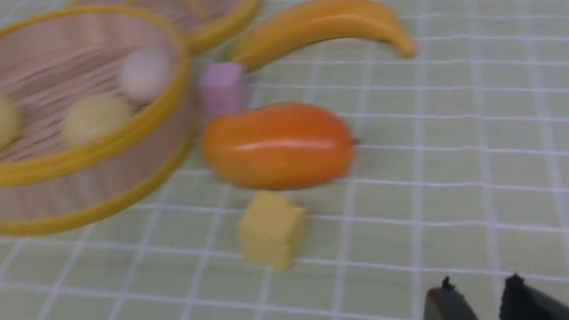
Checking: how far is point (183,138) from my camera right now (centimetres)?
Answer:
45.9 cm
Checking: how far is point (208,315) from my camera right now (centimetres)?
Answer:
35.4 cm
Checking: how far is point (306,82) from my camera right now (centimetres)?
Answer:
52.8 cm
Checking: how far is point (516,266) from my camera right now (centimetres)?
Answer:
36.3 cm
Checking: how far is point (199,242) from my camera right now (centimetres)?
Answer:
39.9 cm
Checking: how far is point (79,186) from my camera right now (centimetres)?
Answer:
39.8 cm
